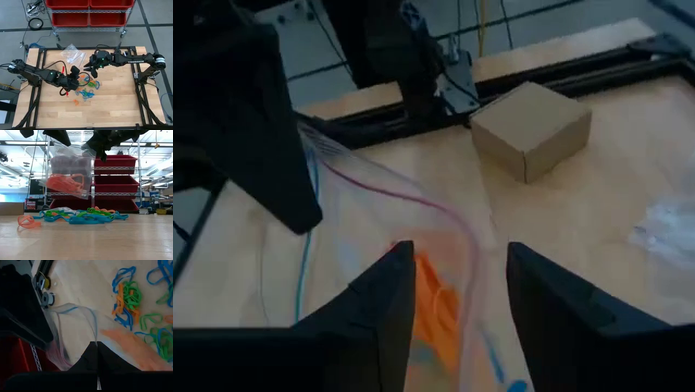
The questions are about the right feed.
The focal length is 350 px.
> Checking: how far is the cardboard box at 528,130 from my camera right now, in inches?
16.4 inches
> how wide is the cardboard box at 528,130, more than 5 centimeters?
Yep
